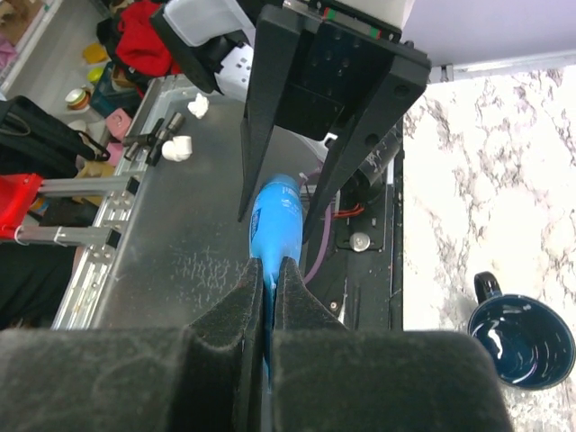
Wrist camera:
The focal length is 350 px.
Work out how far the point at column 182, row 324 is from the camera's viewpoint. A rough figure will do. 55 centimeters
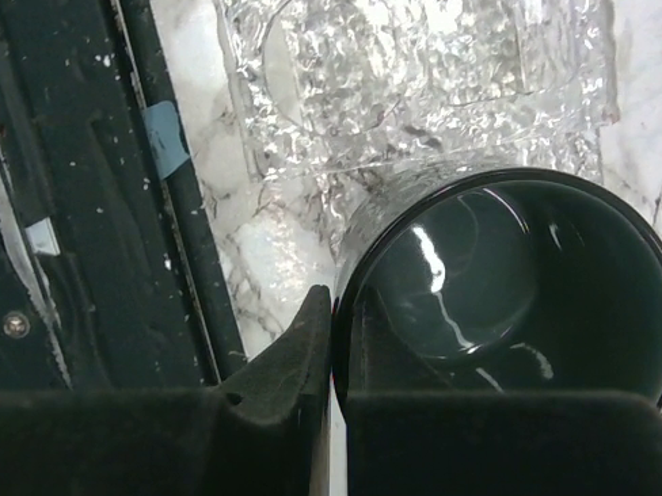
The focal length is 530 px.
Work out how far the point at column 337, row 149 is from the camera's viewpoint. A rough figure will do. 22 centimeters
